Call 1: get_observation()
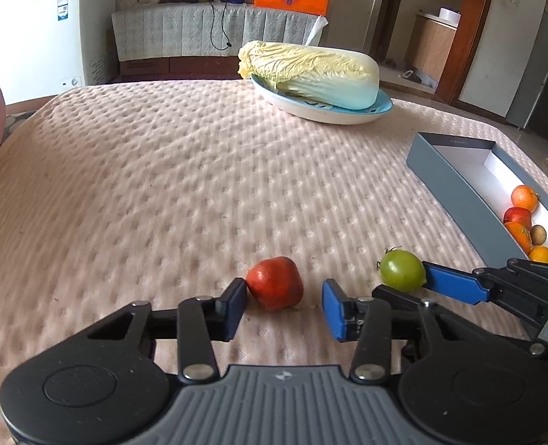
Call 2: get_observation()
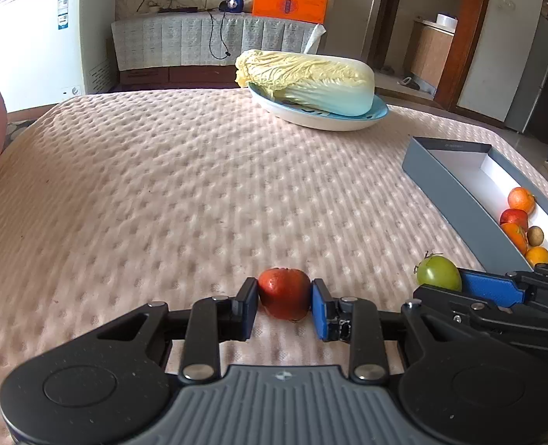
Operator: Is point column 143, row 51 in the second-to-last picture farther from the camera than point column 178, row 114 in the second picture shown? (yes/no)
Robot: yes
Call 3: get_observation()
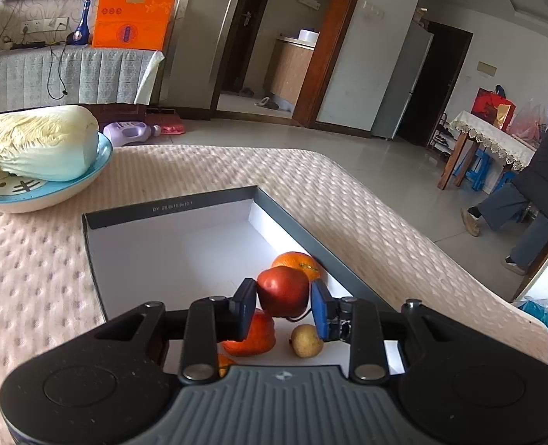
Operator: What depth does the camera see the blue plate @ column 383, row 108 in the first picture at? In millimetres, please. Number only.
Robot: 360
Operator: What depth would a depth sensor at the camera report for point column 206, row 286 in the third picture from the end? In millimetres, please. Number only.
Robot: 173
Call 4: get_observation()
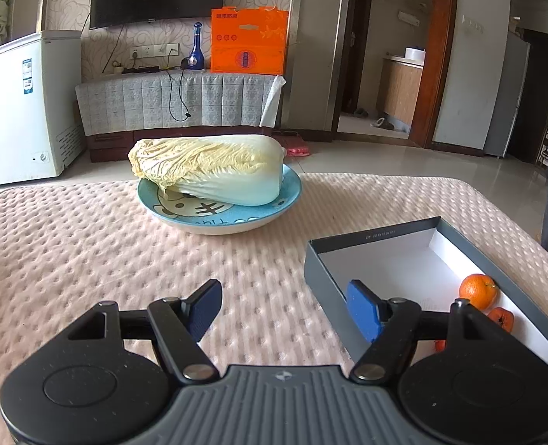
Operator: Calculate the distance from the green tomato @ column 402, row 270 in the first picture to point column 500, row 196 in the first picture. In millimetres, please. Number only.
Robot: 254
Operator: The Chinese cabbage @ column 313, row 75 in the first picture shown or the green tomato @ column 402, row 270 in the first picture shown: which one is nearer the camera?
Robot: green tomato
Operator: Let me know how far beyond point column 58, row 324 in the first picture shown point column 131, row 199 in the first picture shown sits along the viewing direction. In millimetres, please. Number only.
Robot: 82
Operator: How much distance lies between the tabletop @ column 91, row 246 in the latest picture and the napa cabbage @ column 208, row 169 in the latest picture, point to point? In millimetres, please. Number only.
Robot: 160
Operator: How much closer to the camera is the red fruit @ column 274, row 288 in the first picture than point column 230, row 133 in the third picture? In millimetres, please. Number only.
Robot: 1849
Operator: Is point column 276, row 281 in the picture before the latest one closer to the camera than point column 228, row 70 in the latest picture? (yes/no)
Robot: yes
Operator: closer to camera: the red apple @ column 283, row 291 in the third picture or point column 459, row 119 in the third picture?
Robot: red apple @ column 283, row 291 in the third picture
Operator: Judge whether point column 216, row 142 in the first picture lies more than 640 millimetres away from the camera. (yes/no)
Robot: no
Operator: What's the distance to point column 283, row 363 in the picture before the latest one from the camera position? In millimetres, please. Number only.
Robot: 184
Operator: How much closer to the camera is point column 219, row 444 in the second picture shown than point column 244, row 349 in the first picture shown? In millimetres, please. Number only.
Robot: 108
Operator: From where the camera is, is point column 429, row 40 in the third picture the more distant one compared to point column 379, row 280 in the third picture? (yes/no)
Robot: yes
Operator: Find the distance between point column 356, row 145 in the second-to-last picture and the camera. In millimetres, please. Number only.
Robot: 2731
